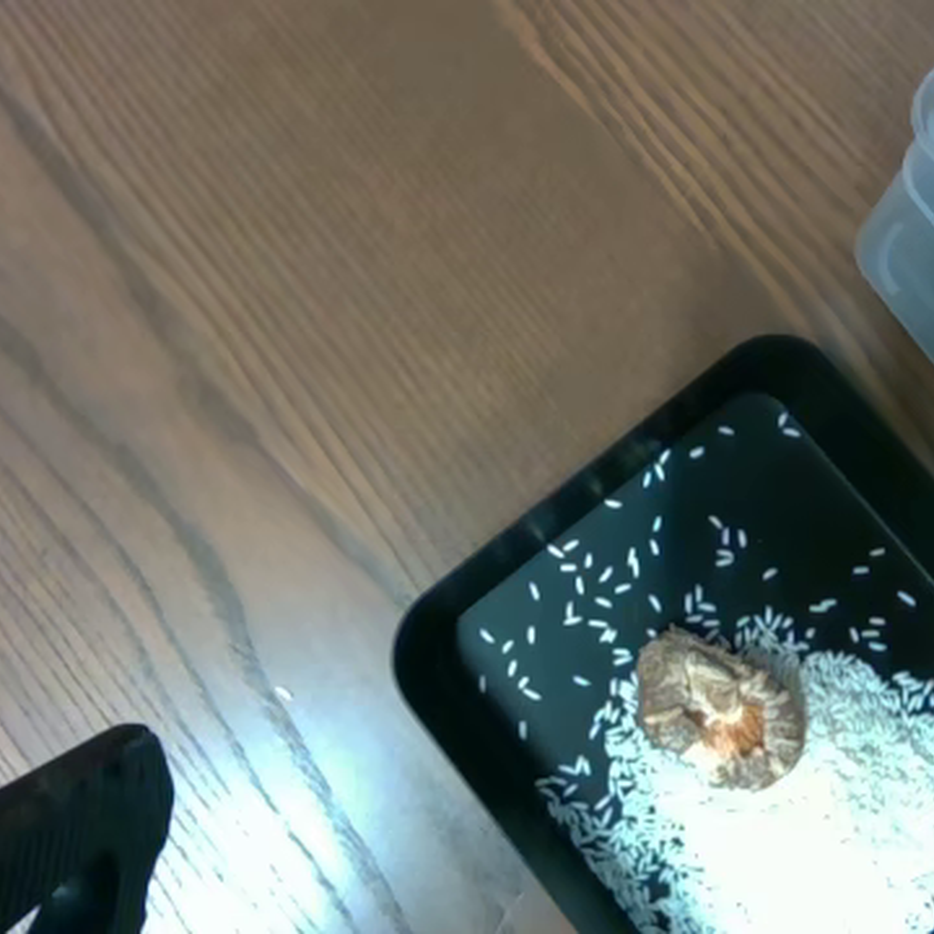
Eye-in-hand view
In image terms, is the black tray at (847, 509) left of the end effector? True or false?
false

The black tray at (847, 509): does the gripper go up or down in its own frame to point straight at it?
down

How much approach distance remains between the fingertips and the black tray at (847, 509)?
21.6cm

